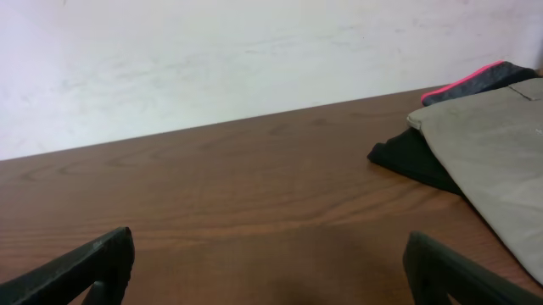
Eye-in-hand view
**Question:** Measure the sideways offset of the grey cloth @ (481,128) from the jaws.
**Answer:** Right: 0.291 meters.

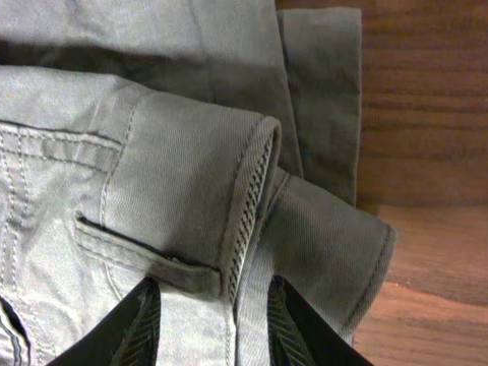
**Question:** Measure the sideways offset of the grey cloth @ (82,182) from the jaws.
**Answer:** Left: 0.043 meters.

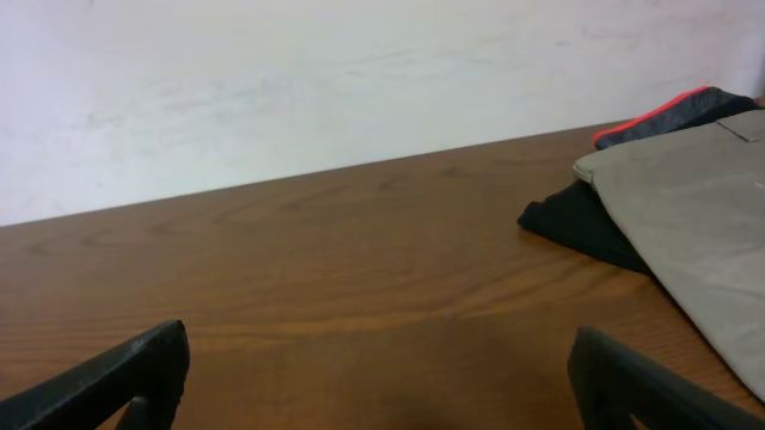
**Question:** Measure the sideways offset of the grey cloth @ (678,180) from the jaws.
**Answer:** Right: 0.292 meters.

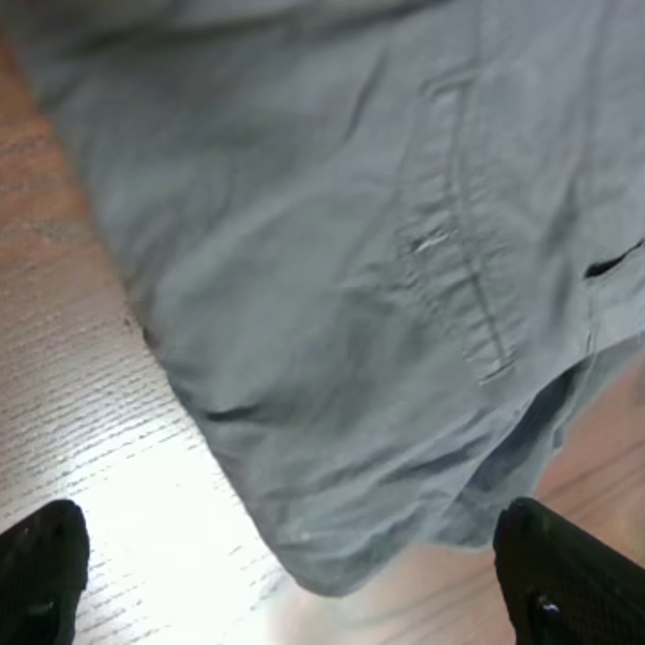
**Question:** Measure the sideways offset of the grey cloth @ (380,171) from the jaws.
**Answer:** Right: 0.038 meters.

